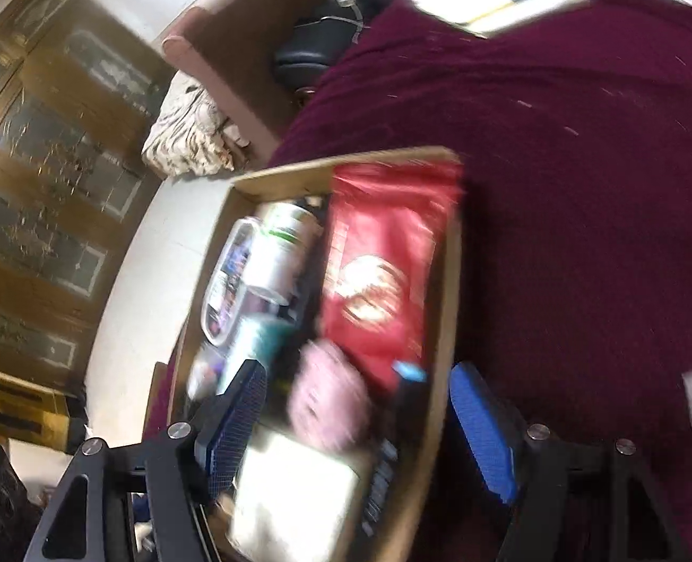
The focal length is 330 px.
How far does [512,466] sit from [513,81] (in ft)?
1.017

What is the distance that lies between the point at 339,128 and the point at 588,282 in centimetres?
26.8

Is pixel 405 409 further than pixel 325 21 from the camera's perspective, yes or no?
No

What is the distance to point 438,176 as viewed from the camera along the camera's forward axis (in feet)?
0.595

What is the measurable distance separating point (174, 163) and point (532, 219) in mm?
2303

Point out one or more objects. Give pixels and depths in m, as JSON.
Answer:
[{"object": "maroon cloth", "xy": [601, 179], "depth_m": 0.171}, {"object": "brown cardboard box", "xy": [444, 295], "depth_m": 0.169}]

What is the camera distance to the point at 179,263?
1901 millimetres

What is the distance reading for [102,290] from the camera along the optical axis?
7.805 ft

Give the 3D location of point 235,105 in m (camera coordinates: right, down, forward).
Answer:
(-0.456, -0.710, 1.136)

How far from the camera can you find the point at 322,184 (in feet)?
0.865

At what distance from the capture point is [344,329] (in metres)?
0.185

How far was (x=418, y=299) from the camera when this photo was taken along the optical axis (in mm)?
173

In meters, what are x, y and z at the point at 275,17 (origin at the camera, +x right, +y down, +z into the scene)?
(-0.305, -1.088, 0.997)

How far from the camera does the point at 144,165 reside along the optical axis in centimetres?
247.3

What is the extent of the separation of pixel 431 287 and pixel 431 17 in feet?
1.320

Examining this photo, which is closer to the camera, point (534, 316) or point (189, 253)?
point (534, 316)

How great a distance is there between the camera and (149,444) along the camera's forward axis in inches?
2.65

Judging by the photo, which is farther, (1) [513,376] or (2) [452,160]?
(2) [452,160]
